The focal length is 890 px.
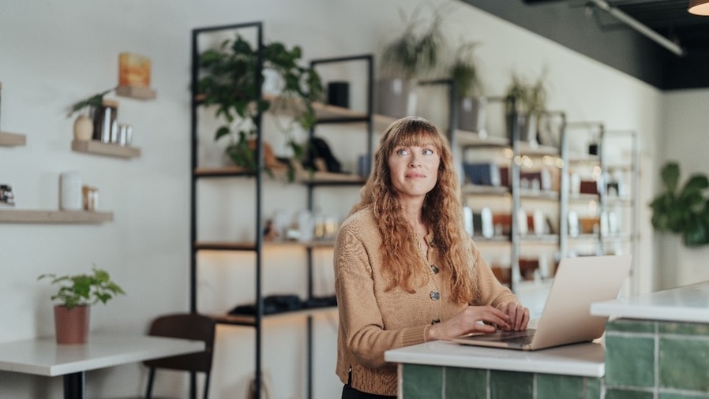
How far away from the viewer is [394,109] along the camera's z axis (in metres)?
6.01

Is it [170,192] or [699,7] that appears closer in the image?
[699,7]

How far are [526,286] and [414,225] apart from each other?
17.7ft

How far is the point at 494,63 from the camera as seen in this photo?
26.3ft

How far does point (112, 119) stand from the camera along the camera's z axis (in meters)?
4.32

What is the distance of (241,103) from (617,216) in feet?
25.0

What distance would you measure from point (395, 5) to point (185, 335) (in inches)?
129

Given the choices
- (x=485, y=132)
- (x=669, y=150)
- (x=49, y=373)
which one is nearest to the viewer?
(x=49, y=373)

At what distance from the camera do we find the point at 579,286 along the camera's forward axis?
2051 mm

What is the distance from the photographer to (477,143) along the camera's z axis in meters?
7.52

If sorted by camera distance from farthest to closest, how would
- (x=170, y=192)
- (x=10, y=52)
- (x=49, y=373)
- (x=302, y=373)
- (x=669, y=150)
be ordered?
1. (x=669, y=150)
2. (x=302, y=373)
3. (x=170, y=192)
4. (x=10, y=52)
5. (x=49, y=373)

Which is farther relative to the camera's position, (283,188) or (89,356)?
(283,188)

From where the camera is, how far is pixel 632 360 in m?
1.84

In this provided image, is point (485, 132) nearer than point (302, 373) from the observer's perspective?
No

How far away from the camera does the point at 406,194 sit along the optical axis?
2551mm

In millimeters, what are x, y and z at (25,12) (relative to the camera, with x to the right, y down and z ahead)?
(-1477, -842, 4008)

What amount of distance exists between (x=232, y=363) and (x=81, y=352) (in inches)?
64.0

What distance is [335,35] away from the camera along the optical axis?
5973mm

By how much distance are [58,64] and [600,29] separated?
754 centimetres

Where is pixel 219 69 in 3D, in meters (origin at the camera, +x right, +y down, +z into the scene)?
(-0.74, -0.71, 4.88)

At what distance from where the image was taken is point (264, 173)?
16.4ft

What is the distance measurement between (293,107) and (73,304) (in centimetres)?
191

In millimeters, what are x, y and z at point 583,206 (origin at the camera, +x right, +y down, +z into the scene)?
(2625, 86, 10211)
